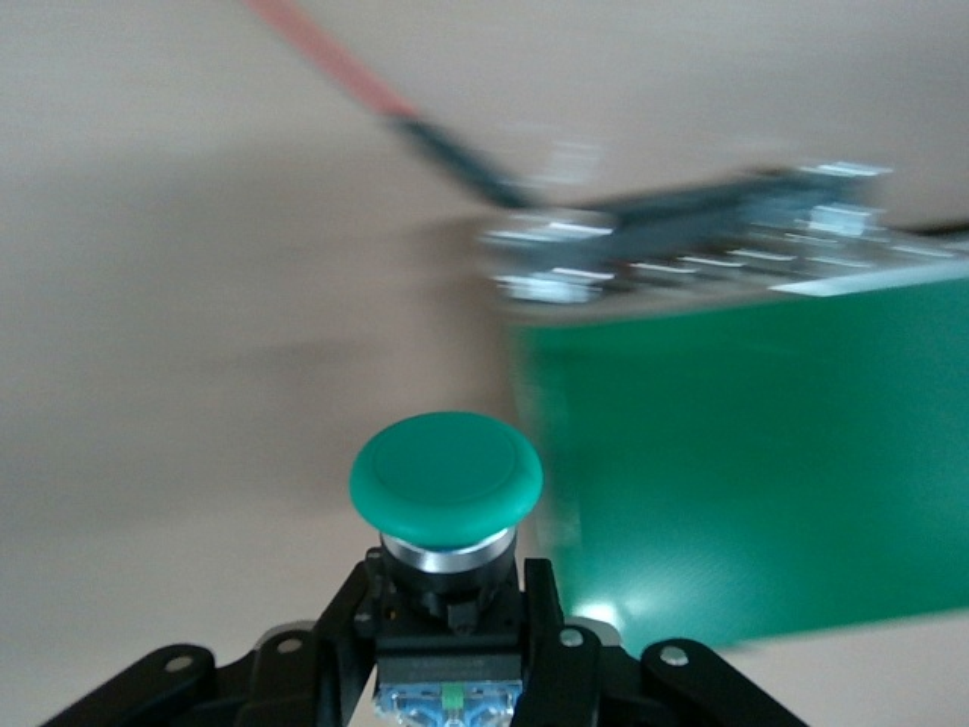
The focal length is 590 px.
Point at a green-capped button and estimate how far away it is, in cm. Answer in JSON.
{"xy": [445, 477], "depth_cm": 12.0}
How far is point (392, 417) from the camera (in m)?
0.26
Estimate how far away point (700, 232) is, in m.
0.17
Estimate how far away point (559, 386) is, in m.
0.18
